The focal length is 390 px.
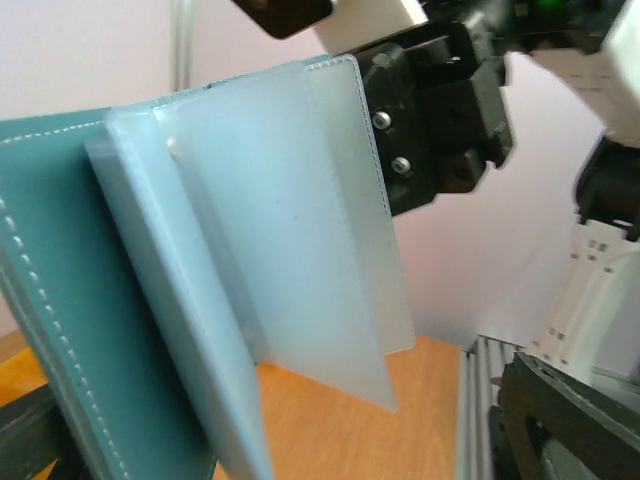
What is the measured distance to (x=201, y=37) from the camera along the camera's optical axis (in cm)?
80.1

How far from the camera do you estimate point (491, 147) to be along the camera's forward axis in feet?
0.524

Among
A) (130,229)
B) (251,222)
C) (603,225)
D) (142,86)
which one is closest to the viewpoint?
(130,229)

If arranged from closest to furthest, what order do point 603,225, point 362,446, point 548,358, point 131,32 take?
point 603,225, point 548,358, point 362,446, point 131,32

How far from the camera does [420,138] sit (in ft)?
0.517

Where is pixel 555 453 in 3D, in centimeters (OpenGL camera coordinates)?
(4.8, -4.4, -7.9)

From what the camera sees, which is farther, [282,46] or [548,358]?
[282,46]

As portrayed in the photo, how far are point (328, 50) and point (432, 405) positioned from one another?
22.27 inches

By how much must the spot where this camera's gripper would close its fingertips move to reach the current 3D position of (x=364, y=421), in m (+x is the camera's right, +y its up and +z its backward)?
(0.067, -0.227, -0.457)

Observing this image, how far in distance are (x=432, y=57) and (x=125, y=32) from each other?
73.2 centimetres

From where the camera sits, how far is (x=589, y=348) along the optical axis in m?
0.410

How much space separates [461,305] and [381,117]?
72.1cm

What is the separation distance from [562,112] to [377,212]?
0.653 metres

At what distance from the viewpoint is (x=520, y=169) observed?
679 mm

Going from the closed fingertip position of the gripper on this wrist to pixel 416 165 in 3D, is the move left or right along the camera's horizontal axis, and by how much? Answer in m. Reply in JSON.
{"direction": "right", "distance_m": 0.040}

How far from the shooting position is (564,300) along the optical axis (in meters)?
0.420

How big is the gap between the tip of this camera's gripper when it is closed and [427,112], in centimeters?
11.3

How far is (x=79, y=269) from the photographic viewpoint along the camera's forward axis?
0.203 ft

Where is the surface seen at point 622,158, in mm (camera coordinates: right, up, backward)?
(301, 77, -381)

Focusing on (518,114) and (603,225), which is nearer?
(603,225)

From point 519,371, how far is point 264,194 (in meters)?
0.074

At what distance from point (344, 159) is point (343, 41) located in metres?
0.080

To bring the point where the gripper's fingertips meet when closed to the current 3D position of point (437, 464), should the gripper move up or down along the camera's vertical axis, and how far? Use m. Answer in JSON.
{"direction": "down", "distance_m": 0.259}

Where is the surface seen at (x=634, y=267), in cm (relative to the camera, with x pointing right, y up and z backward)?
(31.0, -3.0, -37.8)

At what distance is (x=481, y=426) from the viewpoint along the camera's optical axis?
0.569m

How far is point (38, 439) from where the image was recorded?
0.208 ft
